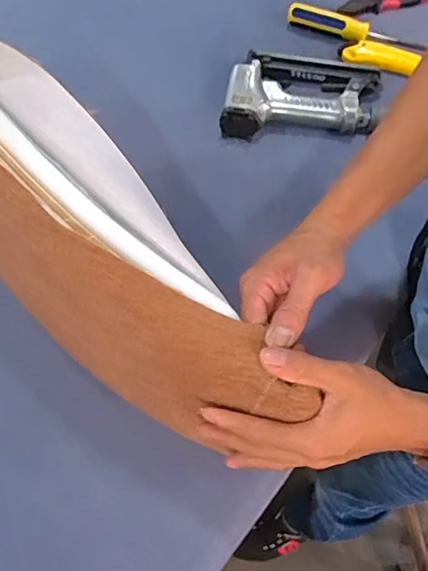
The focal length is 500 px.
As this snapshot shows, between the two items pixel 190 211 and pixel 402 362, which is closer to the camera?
pixel 402 362

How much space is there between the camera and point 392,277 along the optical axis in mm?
579

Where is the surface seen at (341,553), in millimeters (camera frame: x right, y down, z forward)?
(297, 625, 1093)

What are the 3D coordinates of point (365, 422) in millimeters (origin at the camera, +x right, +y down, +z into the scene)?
(106, 96, 335)

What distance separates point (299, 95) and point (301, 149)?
0.081 meters

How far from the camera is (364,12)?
2.449ft

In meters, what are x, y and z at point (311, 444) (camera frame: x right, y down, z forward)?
(0.069, 0.113, 0.339)

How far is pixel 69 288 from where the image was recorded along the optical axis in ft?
1.295

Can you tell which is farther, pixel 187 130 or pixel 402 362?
pixel 187 130

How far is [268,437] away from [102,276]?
0.163 metres

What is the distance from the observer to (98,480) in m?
0.490

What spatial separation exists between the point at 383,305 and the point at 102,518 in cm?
38.5

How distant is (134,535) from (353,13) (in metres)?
0.750

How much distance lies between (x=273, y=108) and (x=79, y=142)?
321 millimetres

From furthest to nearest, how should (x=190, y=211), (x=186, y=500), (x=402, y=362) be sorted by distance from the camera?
1. (x=190, y=211)
2. (x=402, y=362)
3. (x=186, y=500)

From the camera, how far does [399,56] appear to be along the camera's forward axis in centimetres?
70.0

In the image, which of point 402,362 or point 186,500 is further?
point 402,362

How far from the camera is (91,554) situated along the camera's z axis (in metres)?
0.456

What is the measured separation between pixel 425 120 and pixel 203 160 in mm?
345

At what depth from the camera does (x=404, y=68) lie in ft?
2.270

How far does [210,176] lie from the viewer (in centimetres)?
66.2

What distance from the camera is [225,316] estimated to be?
1.176ft

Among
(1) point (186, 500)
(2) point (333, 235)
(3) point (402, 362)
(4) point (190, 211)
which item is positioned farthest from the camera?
(4) point (190, 211)
